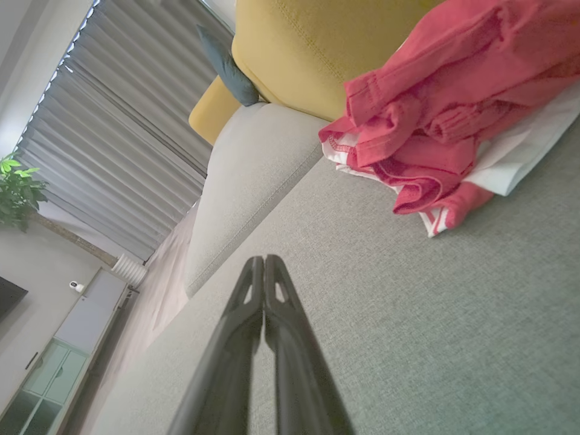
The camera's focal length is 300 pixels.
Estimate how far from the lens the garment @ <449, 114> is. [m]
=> 0.179 m.
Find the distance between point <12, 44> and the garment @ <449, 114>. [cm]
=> 405.4 cm.
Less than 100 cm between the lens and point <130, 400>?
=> Yes.
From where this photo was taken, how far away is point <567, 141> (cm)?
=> 17.8 cm.
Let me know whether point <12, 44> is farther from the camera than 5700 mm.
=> No.
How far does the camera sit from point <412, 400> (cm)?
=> 15.2 cm.
